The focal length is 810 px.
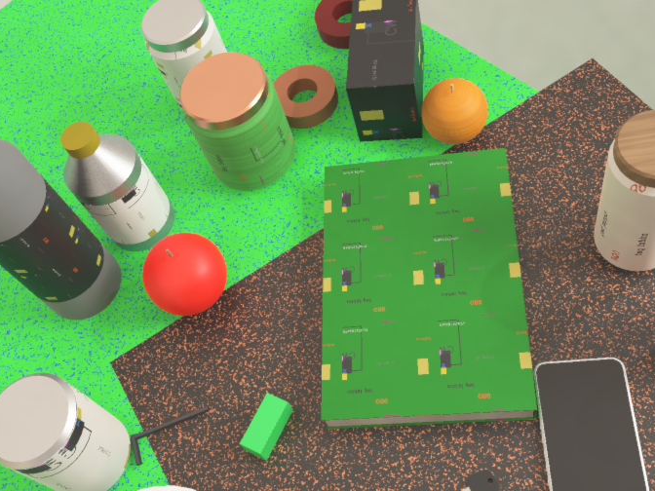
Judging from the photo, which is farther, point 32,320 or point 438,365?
point 32,320

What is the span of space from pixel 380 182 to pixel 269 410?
0.23m

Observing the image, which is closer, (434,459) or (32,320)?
(434,459)

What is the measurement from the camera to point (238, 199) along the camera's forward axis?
31.50 inches

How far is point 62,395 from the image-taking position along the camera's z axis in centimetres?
60.7

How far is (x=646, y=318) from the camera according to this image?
0.66 metres

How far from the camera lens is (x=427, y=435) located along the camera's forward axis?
2.132ft

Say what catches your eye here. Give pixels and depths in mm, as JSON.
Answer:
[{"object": "bottle", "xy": [116, 187], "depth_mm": 707}, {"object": "can", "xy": [57, 435], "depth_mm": 591}, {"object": "jar", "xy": [238, 121], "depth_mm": 710}]

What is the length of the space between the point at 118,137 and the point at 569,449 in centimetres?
46.2

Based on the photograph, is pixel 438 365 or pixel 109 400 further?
pixel 109 400

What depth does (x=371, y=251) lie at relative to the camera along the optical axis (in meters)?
0.71

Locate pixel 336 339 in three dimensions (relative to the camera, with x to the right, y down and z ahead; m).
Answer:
(0.008, 0.079, 0.678)

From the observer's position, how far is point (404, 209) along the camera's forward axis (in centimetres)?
72.7

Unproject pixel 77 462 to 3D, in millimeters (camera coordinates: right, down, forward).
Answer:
(-191, 166, 617)

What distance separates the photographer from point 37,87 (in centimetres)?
93.2

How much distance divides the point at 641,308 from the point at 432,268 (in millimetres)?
174

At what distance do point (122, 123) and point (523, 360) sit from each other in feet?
1.64

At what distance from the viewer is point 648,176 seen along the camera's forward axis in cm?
56.6
